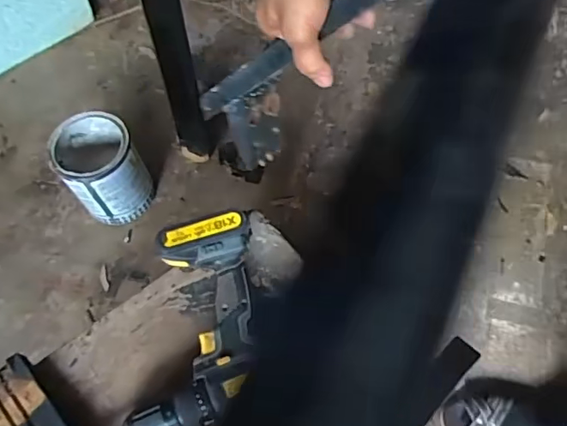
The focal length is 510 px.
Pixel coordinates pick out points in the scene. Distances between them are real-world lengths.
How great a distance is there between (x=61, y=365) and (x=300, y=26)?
46.5cm

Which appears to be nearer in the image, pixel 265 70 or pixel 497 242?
pixel 265 70

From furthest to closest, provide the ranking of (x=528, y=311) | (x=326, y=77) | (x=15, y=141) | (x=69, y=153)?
1. (x=15, y=141)
2. (x=69, y=153)
3. (x=528, y=311)
4. (x=326, y=77)

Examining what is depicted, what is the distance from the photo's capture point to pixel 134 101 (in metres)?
1.32

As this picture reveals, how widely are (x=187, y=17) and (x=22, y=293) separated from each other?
0.85m

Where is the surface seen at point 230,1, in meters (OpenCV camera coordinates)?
(-0.155, -0.616, 1.500)

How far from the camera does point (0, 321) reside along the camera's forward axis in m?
1.09

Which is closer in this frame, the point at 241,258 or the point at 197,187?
the point at 241,258

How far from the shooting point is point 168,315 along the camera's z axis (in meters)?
0.61

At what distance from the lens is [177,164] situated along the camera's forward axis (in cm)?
124.2

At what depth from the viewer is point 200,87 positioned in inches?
52.61

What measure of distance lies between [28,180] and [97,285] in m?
0.34

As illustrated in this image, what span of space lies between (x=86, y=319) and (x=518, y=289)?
0.91 meters

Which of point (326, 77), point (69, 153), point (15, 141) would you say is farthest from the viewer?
point (15, 141)

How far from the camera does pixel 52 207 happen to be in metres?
1.21

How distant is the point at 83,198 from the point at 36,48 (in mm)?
605

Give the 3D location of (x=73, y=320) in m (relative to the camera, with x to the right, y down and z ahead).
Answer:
(-0.442, 0.226, 1.080)

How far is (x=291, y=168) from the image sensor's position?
121.9 centimetres

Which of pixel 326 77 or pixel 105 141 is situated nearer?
pixel 326 77

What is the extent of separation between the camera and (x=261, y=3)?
41.7cm

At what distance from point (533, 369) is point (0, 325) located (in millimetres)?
1088

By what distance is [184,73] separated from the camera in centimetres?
112.4

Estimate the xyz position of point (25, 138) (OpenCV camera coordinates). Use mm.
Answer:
(-647, -187, 1297)
